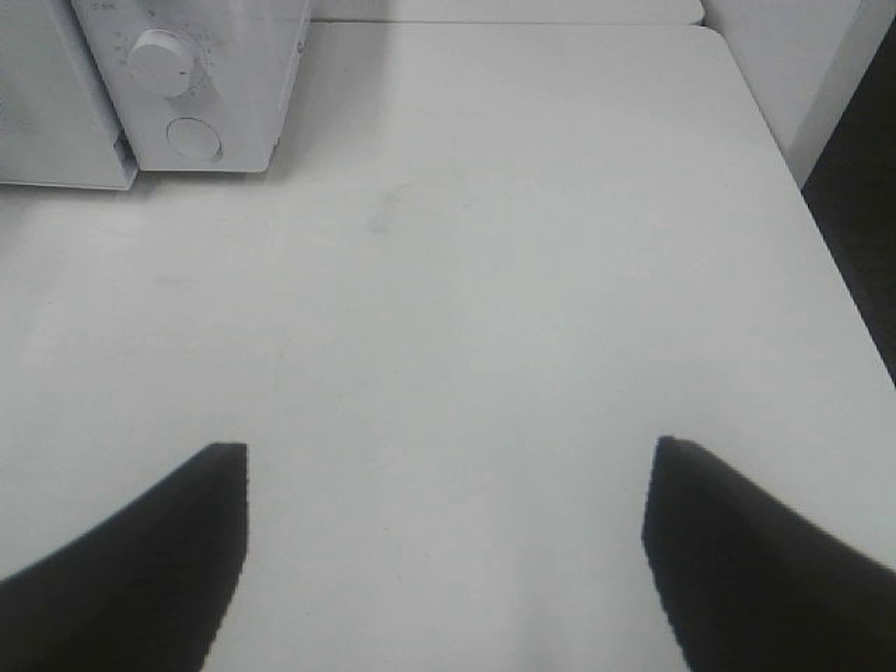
**Along the direction of approach, how far does the microwave at pixel (x=212, y=84) lie ahead of the tips? Answer in m. Just the number.**
0.378

**To get the tool pointing straight at the microwave at pixel (x=212, y=84), which way do I go and by how much? Answer in m.**
left by 0.144, up by 0.045

